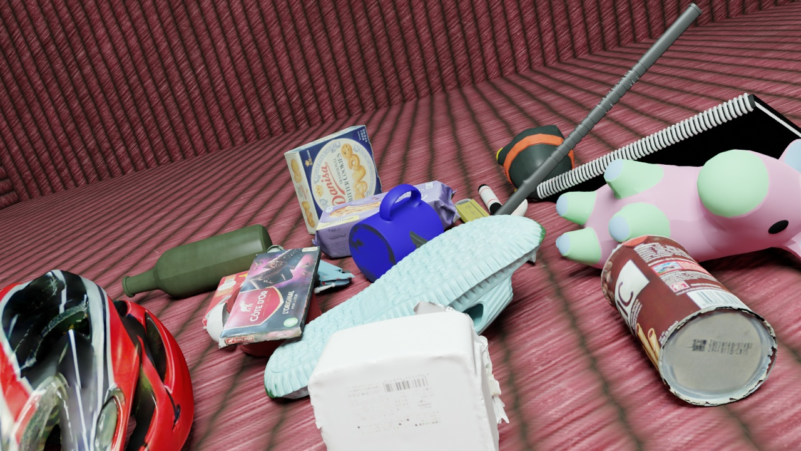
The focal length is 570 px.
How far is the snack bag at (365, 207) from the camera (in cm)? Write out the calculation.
Edges: (313, 240), (453, 203)
Real span ≈ 20.4 cm
Span in pixels = √((453 − 313)² + (240 − 203)²) = 145 px
Depth = focal length × real span / span in pixels = 570 × 20.4 / 145 = 80.2 cm
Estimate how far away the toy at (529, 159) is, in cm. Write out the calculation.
Edges: (498, 163), (563, 135)
Real span ≈ 10.0 cm
Span in pixels = √((563 − 498)² + (163 − 135)²) = 71 px
Depth = focal length × real span / span in pixels = 570 × 10.0 / 71 = 80.3 cm
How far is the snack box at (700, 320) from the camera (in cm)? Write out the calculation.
Edges: (608, 258), (755, 389)
Real span ≈ 13.7 cm
Span in pixels = √((755 − 608)² + (389 − 258)²) = 197 px
Depth = focal length × real span / span in pixels = 570 × 13.7 / 197 = 39.6 cm
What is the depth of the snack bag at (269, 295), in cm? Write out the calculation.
Edges: (221, 343), (318, 247)
Real span ≈ 13.6 cm
Span in pixels = √((318 − 221)² + (343 − 247)²) = 136 px
Depth = focal length × real span / span in pixels = 570 × 13.6 / 136 = 57.0 cm
